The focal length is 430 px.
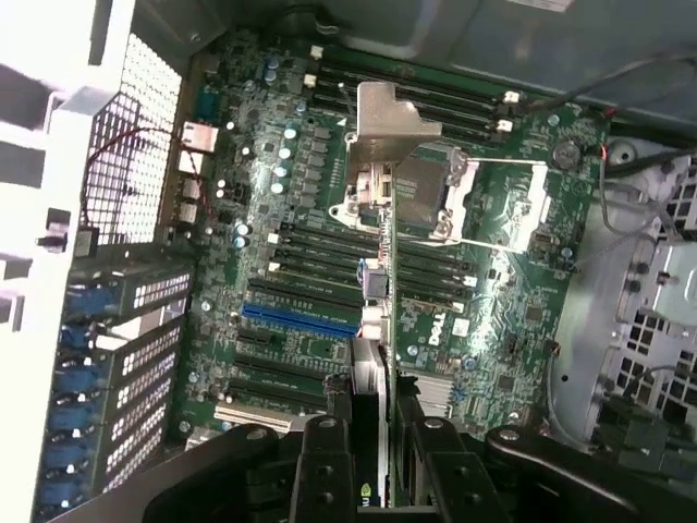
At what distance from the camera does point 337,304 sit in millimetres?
329

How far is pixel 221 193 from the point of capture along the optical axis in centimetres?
31.4

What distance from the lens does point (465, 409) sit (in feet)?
1.110

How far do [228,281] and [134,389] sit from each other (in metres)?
0.102

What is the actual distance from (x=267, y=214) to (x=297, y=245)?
3.4cm

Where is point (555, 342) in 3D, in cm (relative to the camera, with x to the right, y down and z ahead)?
(15.7, 5.7, 32.2)

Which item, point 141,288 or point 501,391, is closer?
point 141,288

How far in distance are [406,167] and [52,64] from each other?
290mm

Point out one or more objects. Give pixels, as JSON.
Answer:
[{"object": "gpu", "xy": [391, 122]}]

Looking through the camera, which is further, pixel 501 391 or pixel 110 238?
pixel 501 391

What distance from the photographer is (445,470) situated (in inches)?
3.33

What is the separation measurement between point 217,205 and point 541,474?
0.941 ft

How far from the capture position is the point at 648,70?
249mm

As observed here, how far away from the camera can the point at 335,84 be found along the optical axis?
315 mm

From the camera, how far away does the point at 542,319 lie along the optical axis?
33.2 cm

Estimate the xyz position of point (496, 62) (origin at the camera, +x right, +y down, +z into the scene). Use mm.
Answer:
(101, -139, 289)

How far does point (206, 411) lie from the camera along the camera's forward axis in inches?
13.40

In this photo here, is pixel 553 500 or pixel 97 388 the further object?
pixel 97 388
